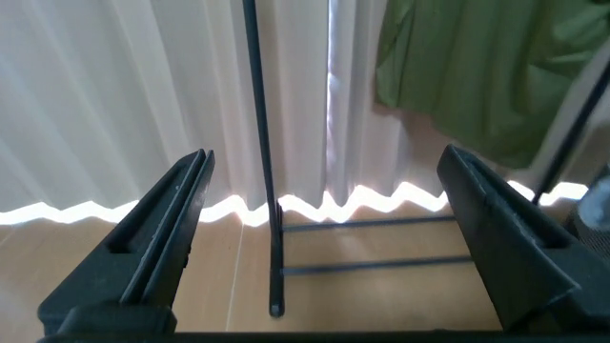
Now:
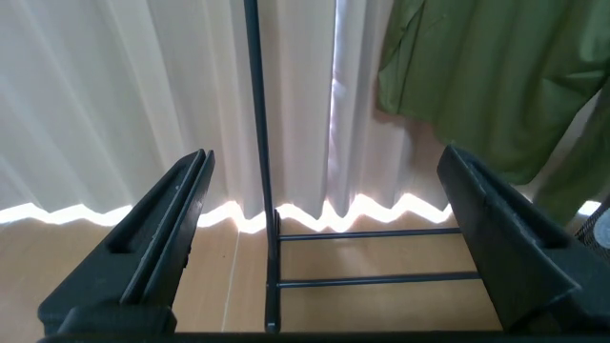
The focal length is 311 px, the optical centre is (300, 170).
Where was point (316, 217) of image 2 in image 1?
[317, 207]
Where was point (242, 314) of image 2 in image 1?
[247, 300]
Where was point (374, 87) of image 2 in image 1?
[368, 79]
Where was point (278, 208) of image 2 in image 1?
[280, 199]
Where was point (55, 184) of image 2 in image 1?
[66, 181]
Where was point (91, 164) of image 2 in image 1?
[101, 161]
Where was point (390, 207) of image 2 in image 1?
[388, 195]
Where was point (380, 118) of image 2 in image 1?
[378, 111]
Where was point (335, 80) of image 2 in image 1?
[330, 74]
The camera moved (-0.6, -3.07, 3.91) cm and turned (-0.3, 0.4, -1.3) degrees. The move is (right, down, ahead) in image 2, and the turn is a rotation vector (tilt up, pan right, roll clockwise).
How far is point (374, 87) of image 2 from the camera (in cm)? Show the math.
Match in image 1: (368, 79)
Lens distortion: small
Corrected for the turn = (368, 79) rotated by (0.3, -0.4, 1.3) degrees = (368, 79)
Disparity in y = 79 - 87 = -8 px, too small to triangulate
Depth ≈ 79.6 cm
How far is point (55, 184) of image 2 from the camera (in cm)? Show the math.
Match in image 1: (66, 181)
Lens distortion: small
Corrected for the turn = (66, 181) rotated by (0.3, -0.4, 1.3) degrees = (62, 174)
Disparity in y = 174 - 184 = -10 px
Pixels from centre = 174 - 170 = 4 px
Depth = (focal length * move down - pixels from centre * move ahead) / disparity = (311 * (-3.07) - 4 * 3.91) / (-10) = (-954.77 - 15.64) / (-10) = -970.41 / (-10) = 97.0 cm
